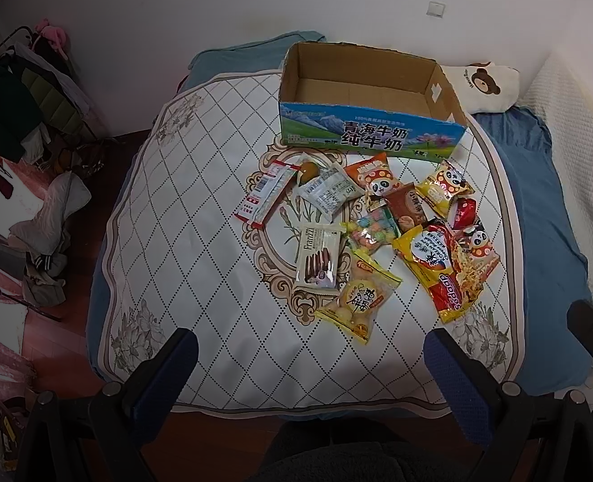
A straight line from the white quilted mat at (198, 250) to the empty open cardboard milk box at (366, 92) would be 502mm long.
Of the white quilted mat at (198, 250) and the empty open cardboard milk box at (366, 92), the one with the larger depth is the empty open cardboard milk box.
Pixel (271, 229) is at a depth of 459mm.
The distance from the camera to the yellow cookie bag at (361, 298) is 391mm.
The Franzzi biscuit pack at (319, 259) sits 423mm from the camera.
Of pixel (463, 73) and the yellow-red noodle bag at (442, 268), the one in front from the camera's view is the yellow-red noodle bag at (442, 268).
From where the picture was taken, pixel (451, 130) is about 399mm away.
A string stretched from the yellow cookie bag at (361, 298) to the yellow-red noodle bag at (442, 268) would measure 137mm.
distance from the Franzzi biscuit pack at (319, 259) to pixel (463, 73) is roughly 1268mm
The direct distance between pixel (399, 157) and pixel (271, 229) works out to 280mm.
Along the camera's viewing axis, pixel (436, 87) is 502mm out.
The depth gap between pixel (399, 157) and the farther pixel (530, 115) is 474mm.
